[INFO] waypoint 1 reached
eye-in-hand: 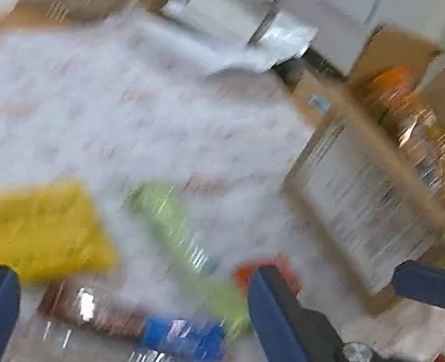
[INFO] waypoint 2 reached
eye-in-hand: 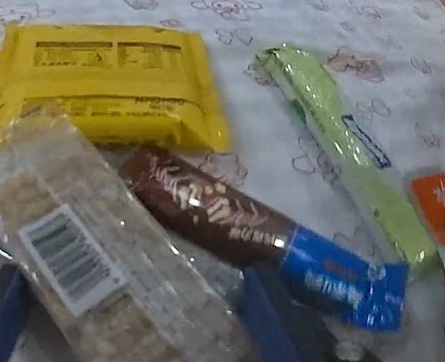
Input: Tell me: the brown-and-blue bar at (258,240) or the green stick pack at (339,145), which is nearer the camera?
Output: brown-and-blue bar
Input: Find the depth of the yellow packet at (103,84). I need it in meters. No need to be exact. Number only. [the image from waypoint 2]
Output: 0.15
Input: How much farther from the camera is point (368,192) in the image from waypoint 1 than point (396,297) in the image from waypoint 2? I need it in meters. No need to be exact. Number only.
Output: 0.18
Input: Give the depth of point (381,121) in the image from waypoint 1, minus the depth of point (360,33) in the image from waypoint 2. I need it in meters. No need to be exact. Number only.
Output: 0.06
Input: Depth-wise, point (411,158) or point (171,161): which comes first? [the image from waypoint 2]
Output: point (171,161)
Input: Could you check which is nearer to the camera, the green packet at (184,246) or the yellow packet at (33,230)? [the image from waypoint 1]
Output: yellow packet
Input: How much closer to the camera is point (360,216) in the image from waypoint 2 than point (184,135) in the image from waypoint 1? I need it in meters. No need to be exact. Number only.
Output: 0.24
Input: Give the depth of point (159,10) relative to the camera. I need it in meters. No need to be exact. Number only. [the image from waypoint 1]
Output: 0.55
